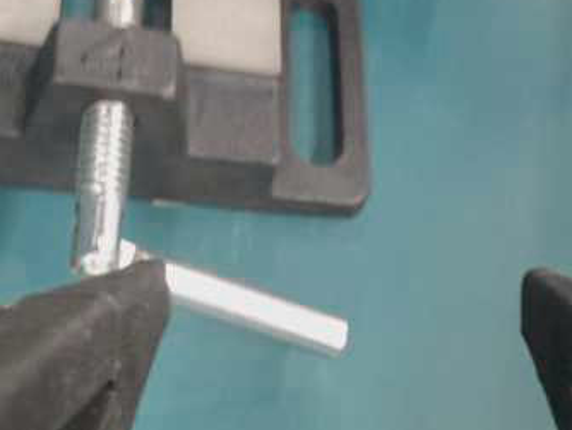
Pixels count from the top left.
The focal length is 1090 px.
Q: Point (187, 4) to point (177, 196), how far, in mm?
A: 58mm.
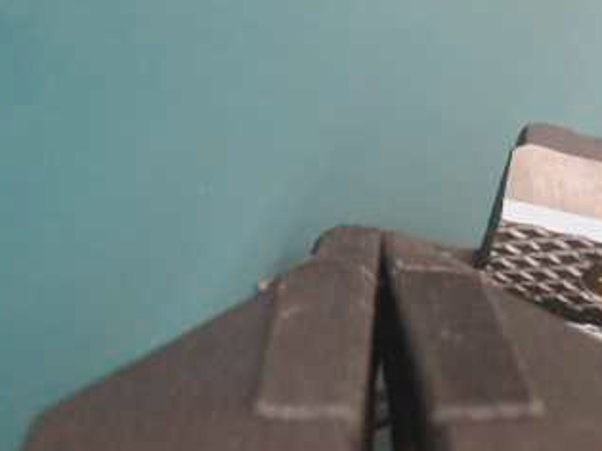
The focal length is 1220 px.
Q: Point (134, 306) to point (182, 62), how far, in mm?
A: 59mm.
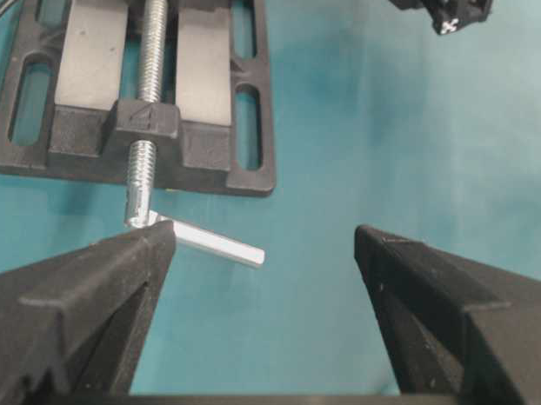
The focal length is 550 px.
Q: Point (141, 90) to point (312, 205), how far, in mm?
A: 127mm.
